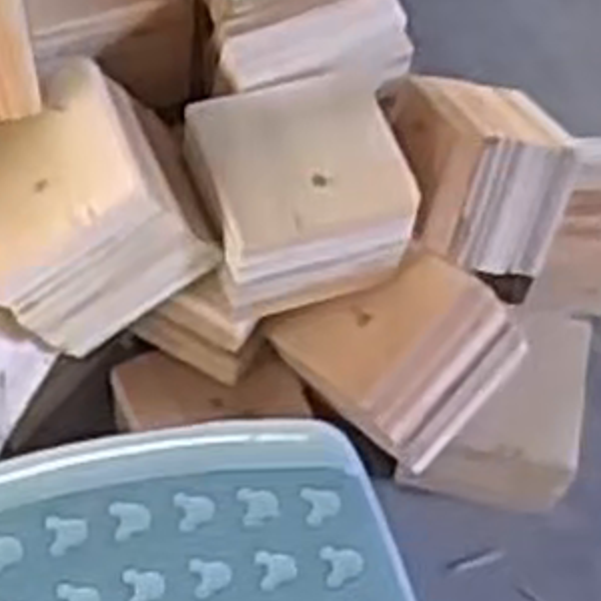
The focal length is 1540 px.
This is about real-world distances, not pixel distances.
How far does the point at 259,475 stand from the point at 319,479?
0.023 meters

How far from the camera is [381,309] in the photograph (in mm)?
791

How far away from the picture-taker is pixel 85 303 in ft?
2.411

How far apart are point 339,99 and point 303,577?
0.903 ft

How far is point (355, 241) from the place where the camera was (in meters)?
0.755

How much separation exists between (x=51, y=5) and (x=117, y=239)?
14.9cm

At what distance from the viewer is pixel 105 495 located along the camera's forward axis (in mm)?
577

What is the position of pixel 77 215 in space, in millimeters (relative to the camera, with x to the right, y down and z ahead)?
(-102, -39, 700)

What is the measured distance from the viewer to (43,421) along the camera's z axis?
92.0 cm

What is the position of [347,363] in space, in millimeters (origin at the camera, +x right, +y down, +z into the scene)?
(24, 32, 786)

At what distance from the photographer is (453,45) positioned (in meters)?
1.047

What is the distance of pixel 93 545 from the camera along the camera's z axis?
56.9 cm

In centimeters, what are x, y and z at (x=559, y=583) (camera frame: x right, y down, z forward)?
(14.7, 16.1, 88.7)

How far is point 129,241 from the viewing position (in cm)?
70.8

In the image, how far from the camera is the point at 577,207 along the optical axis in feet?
2.968
